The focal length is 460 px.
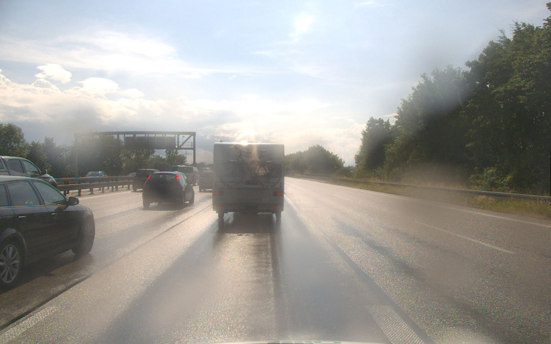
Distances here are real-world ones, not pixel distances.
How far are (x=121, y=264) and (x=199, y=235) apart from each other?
3.66m

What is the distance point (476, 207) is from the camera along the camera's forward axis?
22.2 m

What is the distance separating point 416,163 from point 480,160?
12840mm

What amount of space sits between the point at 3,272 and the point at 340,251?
5.64 metres

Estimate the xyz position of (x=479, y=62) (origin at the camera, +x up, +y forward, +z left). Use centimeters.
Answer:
(612, 2784, -1196)

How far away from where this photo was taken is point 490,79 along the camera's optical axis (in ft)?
86.0

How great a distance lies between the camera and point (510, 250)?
9377 mm

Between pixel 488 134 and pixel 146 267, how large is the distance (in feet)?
108

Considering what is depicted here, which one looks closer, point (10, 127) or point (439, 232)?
point (439, 232)

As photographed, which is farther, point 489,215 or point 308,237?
point 489,215

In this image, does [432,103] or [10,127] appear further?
[10,127]

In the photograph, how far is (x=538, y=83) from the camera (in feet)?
69.2

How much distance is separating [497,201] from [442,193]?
237 inches

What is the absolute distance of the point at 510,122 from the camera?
28.0m

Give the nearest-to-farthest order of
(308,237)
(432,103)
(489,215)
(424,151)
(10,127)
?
(308,237)
(489,215)
(432,103)
(424,151)
(10,127)

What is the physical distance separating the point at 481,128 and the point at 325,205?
13178mm

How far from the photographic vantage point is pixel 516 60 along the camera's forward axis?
69.7ft

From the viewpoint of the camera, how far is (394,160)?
162ft

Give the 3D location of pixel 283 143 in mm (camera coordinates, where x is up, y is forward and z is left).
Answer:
(729, 13966, -92)

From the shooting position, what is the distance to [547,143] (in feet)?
77.7

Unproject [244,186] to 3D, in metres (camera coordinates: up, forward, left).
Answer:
(-0.46, 13.16, 1.00)

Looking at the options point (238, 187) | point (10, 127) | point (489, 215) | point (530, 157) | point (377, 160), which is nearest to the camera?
point (238, 187)

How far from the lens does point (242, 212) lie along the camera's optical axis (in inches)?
554
